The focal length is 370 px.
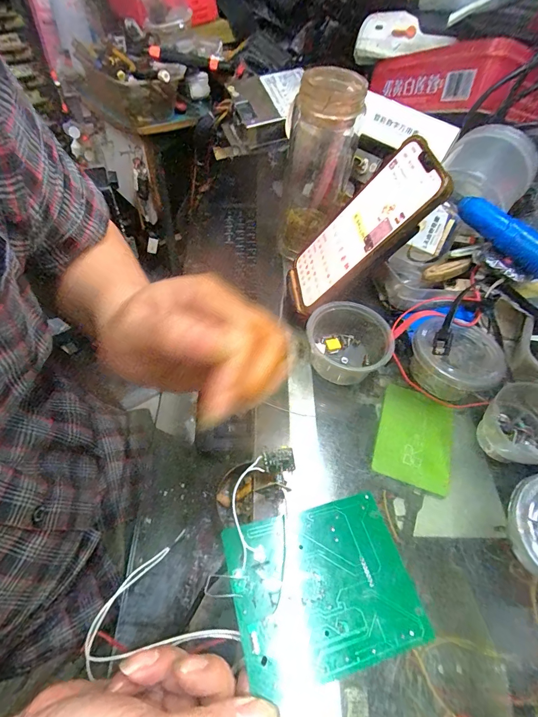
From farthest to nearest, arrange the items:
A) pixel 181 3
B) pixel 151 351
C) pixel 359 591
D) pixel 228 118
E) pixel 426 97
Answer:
pixel 181 3 > pixel 228 118 > pixel 426 97 > pixel 359 591 > pixel 151 351

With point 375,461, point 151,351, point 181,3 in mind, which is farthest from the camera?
point 181,3

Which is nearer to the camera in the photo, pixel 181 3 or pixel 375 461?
pixel 375 461

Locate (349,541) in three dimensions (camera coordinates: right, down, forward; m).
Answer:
(0.055, 0.126, 0.253)

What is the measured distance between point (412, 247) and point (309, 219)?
0.389 feet

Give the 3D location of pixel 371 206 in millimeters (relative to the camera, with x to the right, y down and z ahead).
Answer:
(92, -136, 329)

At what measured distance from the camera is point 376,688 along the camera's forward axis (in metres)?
0.222

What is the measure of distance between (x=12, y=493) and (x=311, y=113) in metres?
0.389

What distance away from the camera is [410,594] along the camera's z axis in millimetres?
237

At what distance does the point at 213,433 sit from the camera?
42.4cm

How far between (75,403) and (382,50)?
551 millimetres

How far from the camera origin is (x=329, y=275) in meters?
0.349

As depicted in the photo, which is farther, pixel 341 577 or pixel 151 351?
pixel 341 577

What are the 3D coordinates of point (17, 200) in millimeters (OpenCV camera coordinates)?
(-162, -101, 237)

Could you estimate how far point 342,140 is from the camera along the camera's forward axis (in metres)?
0.398

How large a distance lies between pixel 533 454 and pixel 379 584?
16.5 cm

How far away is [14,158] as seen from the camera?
227 mm

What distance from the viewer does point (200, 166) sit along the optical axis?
63.4 centimetres

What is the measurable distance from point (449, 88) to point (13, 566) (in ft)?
2.058

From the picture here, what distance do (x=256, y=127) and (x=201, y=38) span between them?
37.1 centimetres

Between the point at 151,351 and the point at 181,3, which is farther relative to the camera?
the point at 181,3

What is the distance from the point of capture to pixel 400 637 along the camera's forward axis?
22.2cm

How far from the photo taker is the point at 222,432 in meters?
0.424
